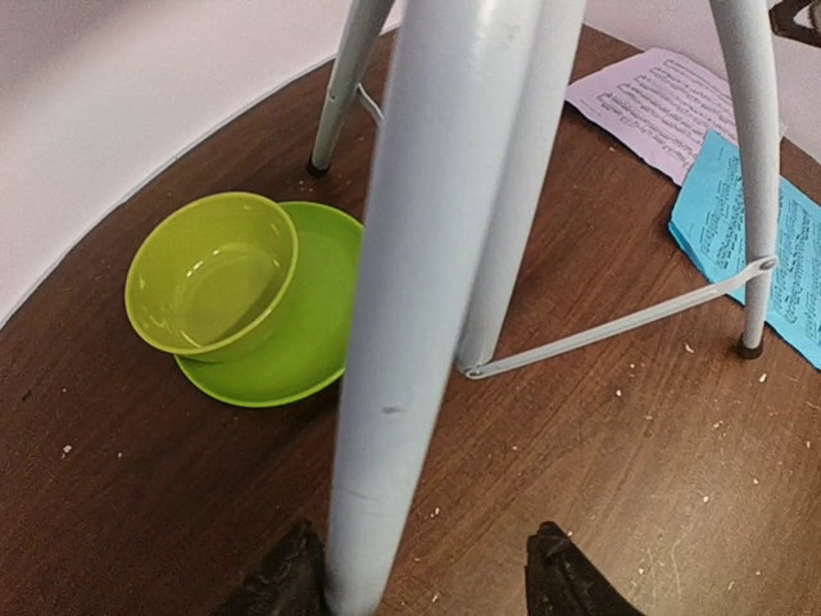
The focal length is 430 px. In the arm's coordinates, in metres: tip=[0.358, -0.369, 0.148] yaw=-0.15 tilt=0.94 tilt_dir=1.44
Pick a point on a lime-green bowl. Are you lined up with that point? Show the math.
Lime-green bowl: pixel (209, 279)
Where the gripper would land if lowered vertically: (431, 545)
Error right in the image ≈ -0.151 m
Error up in the image ≈ 0.156 m
Image right, in the arm's axes = (cos(yaw), sin(yaw)) = (cos(-0.15), sin(-0.15)) = (0.989, -0.149)
Image up, in the arm's axes = (-sin(yaw), cos(yaw)) = (0.149, 0.989)
Move = error right × image right + error up × image up = -0.151 × (0.989, -0.149) + 0.156 × (0.149, 0.989) = (-0.126, 0.177) m
Target = tip + move = (0.358, -0.369) + (-0.126, 0.177) = (0.232, -0.192) m
Length of the move = √((-0.126)² + 0.177²) = 0.217 m
Lined up (within 0.02 m)? 0.217 ≥ 0.02, so no
